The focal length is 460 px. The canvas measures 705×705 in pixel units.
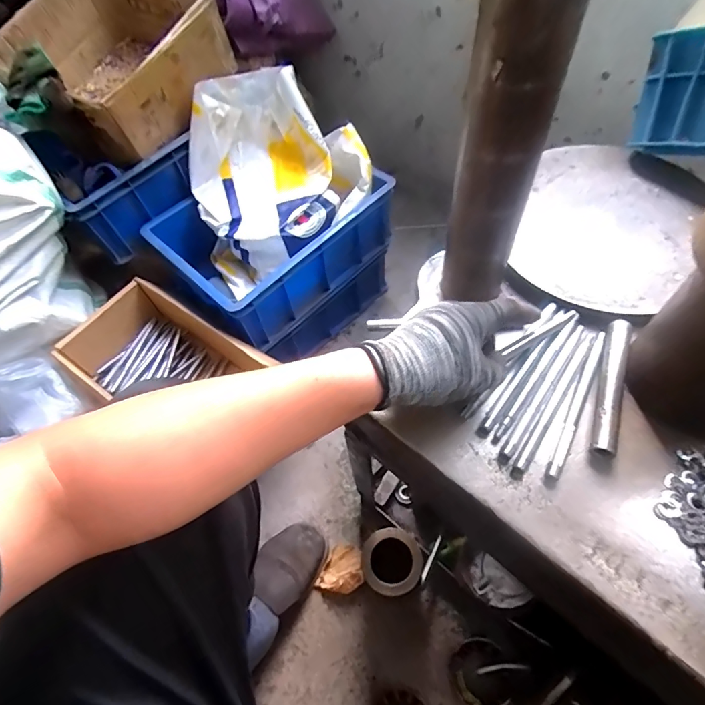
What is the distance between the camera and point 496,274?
454 millimetres

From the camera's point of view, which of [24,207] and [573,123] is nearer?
[24,207]

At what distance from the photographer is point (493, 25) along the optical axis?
0.28 meters

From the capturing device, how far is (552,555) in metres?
0.36

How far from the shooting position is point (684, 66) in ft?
1.60

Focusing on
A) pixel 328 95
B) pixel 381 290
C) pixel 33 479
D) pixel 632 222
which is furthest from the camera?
pixel 328 95

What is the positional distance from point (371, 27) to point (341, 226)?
22.31 inches

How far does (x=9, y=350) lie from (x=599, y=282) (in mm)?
869

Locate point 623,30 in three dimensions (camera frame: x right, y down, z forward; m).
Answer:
(0.438, -0.520, 0.734)

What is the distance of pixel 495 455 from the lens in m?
0.41

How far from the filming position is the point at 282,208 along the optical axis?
32.82 inches

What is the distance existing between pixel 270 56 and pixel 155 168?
424 millimetres

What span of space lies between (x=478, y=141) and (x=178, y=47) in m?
0.61

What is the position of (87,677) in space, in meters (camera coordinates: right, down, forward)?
(-0.207, 0.254, 0.357)

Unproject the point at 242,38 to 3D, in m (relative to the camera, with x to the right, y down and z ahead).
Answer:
(-0.209, -0.599, 0.866)

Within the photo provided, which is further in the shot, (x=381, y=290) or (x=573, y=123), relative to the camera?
(x=381, y=290)

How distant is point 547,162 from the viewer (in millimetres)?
568

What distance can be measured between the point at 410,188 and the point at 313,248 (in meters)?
0.59

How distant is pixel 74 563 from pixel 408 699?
546mm

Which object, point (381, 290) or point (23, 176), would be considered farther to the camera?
point (381, 290)

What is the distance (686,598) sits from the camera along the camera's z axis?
1.126ft

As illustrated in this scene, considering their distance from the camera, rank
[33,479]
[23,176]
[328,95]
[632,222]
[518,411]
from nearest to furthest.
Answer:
[33,479]
[518,411]
[632,222]
[23,176]
[328,95]

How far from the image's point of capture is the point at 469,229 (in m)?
0.42
